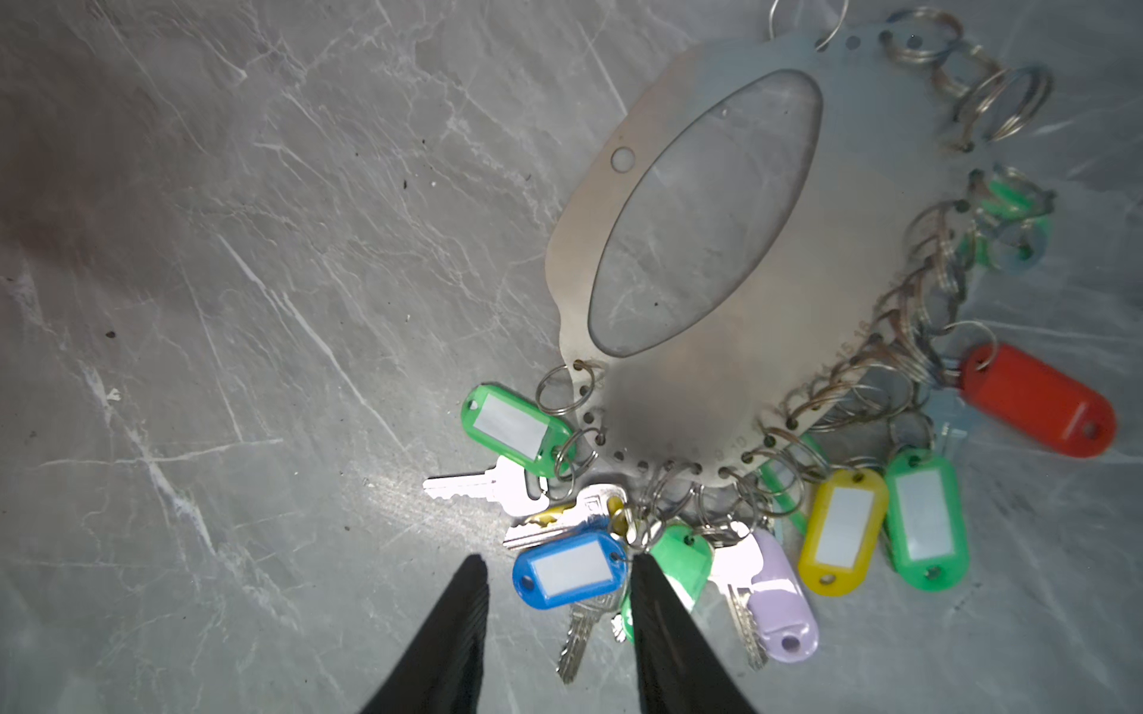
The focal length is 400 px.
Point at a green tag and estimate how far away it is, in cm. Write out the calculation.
Position in the image: (923, 519)
Endpoints: (911, 448), (936, 590)
Apparent span = √((936 − 911)² + (590 − 448)²) = 144 px
Actual span ≈ 4.8 cm
Depth = focal length × actual span ÷ apparent span = 400 × 4.8 ÷ 144 = 13.3 cm
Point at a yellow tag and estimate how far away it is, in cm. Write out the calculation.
Position in the image: (851, 504)
Endpoints: (824, 595), (861, 469)
Apparent span = √((861 − 824)² + (595 − 469)²) = 131 px
Actual span ≈ 4.6 cm
Depth = focal length × actual span ÷ apparent span = 400 × 4.6 ÷ 131 = 14.0 cm
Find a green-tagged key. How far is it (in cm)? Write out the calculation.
Position in the image: (506, 422)
Endpoints: (465, 400), (556, 452)
Apparent span = √((556 − 465)² + (452 − 400)²) = 105 px
Actual span ≈ 4.2 cm
Depth = focal length × actual span ÷ apparent span = 400 × 4.2 ÷ 105 = 16.0 cm
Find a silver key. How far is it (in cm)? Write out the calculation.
Position in the image: (589, 514)
Endpoints: (506, 532), (626, 496)
Apparent span = √((626 − 506)² + (532 − 496)²) = 125 px
Actual span ≈ 5.1 cm
Depth = focal length × actual span ÷ apparent span = 400 × 5.1 ÷ 125 = 16.3 cm
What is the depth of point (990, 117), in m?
0.136
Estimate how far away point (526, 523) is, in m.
0.163
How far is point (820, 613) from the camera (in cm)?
15.0
